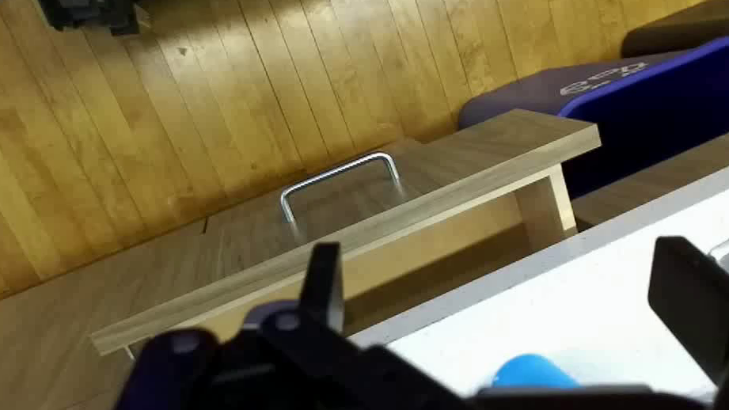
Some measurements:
Is pixel (x=590, y=29) less than 6 feet from the camera?
Yes
Please estimate how far pixel (x=385, y=136) lies from pixel (x=590, y=29). Report lengths in feet. Number only.
1.7
Let me check the distance from pixel (x=272, y=158) to pixel (x=555, y=33). Report lengths in feet. Number only.
2.2
How far into the scene is pixel (x=272, y=158), counting from the camera (feet)? Number only.
4.0
What's the z-distance of pixel (x=360, y=115) from the camera (feet)? Number only.
4.0
What's the range from the camera to pixel (x=156, y=134) (feet)? Number only.
3.8
